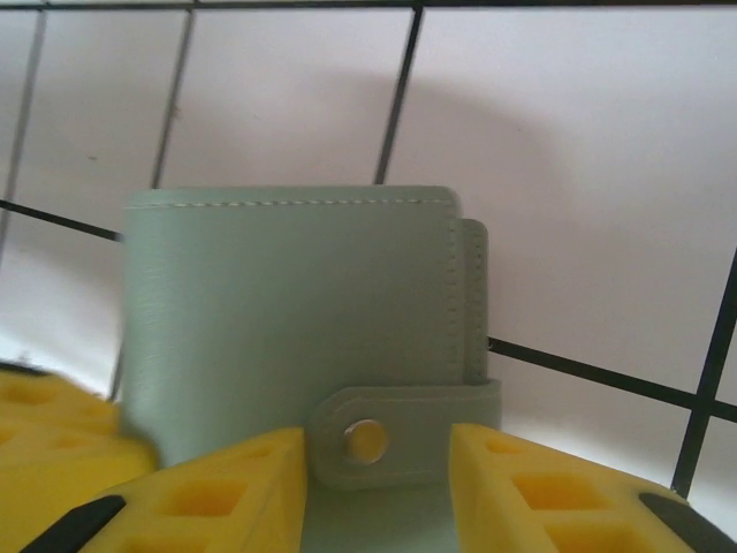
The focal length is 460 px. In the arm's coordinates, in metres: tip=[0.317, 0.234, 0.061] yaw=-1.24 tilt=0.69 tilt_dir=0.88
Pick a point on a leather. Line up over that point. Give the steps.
Leather: at (418, 415)
Where the gripper would land: (378, 449)
Error right in the image ≈ 0.007 m
Error up in the image ≈ 0.007 m
Image right, in the arm's axes = (cos(yaw), sin(yaw)) = (cos(-1.24), sin(-1.24)) = (0.325, -0.946)
Image up, in the arm's axes = (-sin(yaw), cos(yaw)) = (0.946, 0.325)
Move = error right * image right + error up * image up = 0.007 * (0.325, -0.946) + 0.007 * (0.946, 0.325) = (0.009, -0.004) m
New position = tip + move = (0.317, 0.234) + (0.009, -0.004) = (0.326, 0.230) m
Length of the move = sqrt(0.009^2 + (-0.004)^2) = 0.010 m
Lined up already (within 0.02 m)? 0.010 < 0.02, so yes
